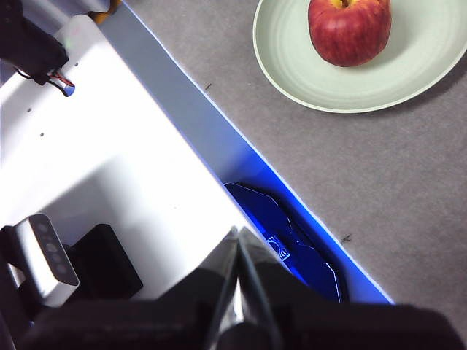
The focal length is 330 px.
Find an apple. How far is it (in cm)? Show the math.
Location: (349, 29)
Endpoints: (310, 33), (389, 33)
Span in the image = 389 - 310 = 79 px
True span ≈ 6.5 cm
Distance from the camera = focal length · true span / span in the image = 330 · 6.5 / 79 = 27.2 cm
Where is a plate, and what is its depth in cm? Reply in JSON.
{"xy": [427, 44], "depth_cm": 30.3}
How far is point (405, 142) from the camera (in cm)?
29.1
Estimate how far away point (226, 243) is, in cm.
11.5
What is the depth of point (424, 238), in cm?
27.0
